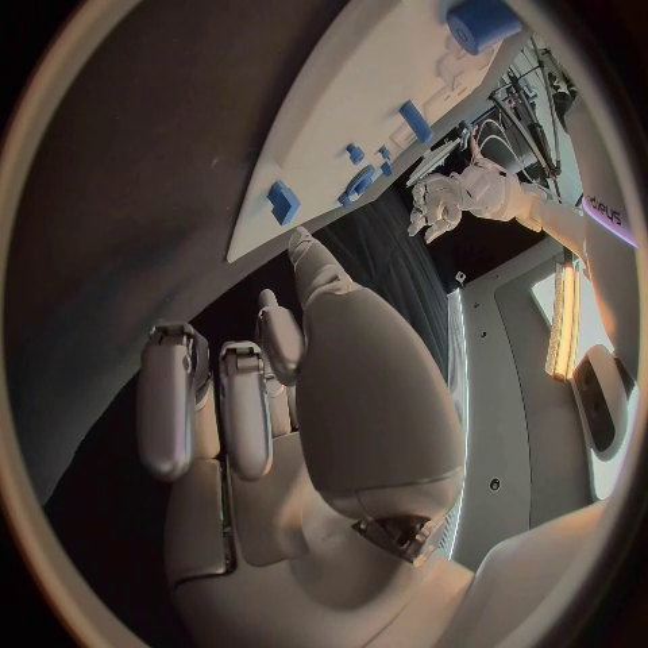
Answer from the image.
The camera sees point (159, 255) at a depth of 99 millimetres.
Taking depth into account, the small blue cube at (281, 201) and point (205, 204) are 61 millimetres apart.
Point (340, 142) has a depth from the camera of 130 millimetres.
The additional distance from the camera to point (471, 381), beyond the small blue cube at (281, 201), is 1327 millimetres.
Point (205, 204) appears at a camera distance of 104 millimetres.
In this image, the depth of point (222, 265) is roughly 197 millimetres.
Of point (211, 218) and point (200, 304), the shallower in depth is point (211, 218).
